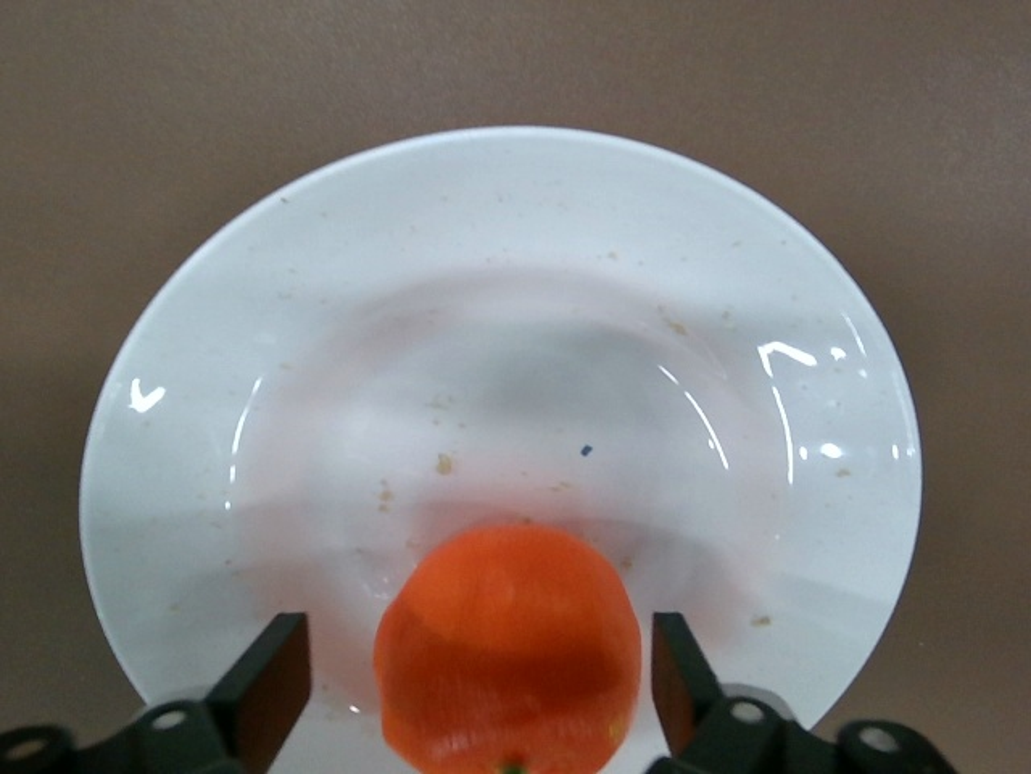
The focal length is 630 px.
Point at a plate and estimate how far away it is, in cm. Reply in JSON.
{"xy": [556, 326], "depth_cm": 17.7}
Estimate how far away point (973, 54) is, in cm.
16.6
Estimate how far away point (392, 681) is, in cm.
15.1
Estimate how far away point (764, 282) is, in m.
0.158
